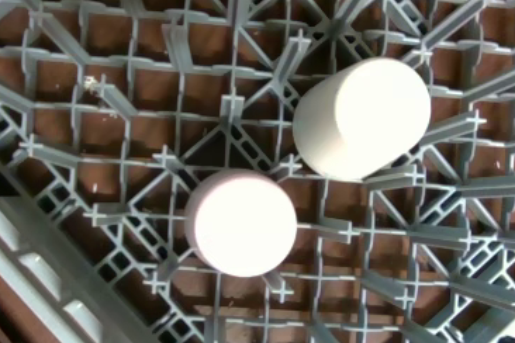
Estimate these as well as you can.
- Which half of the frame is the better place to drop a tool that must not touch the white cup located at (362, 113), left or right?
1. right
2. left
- 2
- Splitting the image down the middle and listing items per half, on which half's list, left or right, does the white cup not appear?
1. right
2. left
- 2
